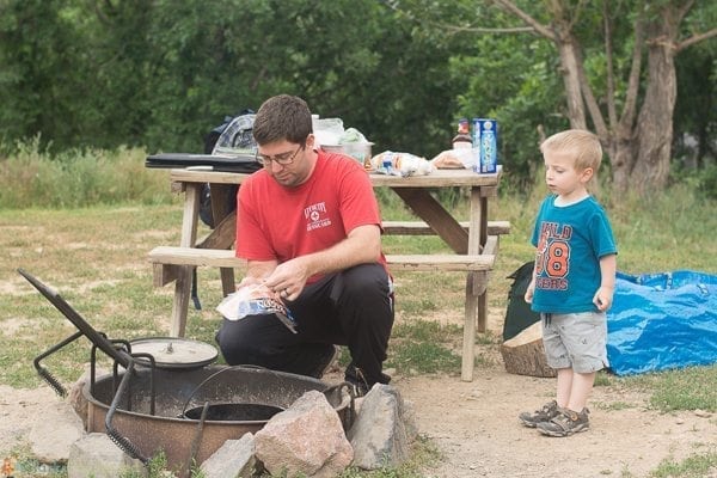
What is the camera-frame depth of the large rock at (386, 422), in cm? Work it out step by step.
Edges: (381, 384), (381, 469)
Real size parallel to the image plane ≈ 32.1 cm
Size in pixels = 469 - 384 = 85 px
Focal length ≈ 1270 px
Distance = focal length * real size / size in pixels = 1270 * 32.1 / 85 = 479.6 cm
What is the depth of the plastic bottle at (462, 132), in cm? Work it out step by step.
Edges: (462, 118), (462, 148)
Real size parallel to the image plane ≈ 16.9 cm
Size in pixels = 148 - 118 = 30 px
Distance = focal length * real size / size in pixels = 1270 * 16.9 / 30 = 715.4 cm
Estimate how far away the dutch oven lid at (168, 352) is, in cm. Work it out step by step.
Edges: (131, 352), (218, 352)
Real size parallel to the image plane ≈ 34.4 cm
Size in pixels = 218 - 131 = 87 px
Distance = focal length * real size / size in pixels = 1270 * 34.4 / 87 = 502.2 cm
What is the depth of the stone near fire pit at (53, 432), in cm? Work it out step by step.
Edges: (72, 407), (39, 460)
Real size parallel to the image plane ≈ 24.5 cm
Size in pixels = sqrt((72 - 39)^2 + (460 - 407)^2) = 62 px
Distance = focal length * real size / size in pixels = 1270 * 24.5 / 62 = 501.9 cm
